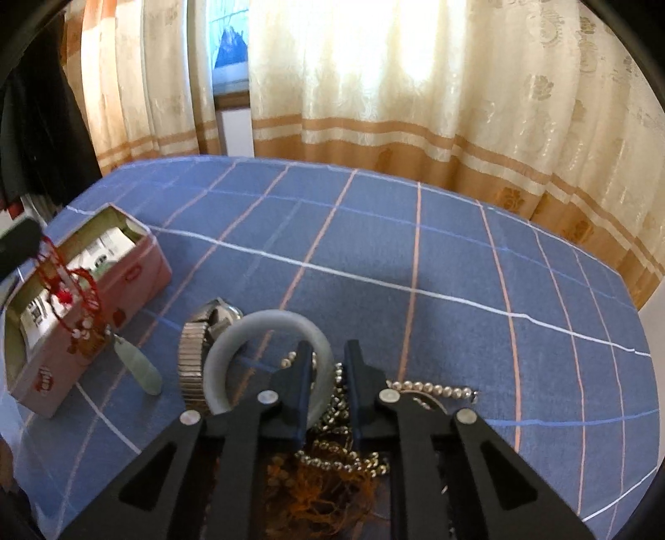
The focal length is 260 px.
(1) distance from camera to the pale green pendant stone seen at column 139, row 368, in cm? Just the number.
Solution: 11.5
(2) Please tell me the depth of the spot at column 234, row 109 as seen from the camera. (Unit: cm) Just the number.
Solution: 66.5
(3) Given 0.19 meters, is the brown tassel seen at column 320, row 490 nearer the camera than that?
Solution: yes
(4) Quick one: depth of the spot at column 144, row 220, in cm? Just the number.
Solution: 25.9
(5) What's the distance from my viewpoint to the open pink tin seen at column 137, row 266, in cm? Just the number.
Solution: 15.8
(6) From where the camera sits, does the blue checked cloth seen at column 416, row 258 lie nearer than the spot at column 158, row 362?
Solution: no
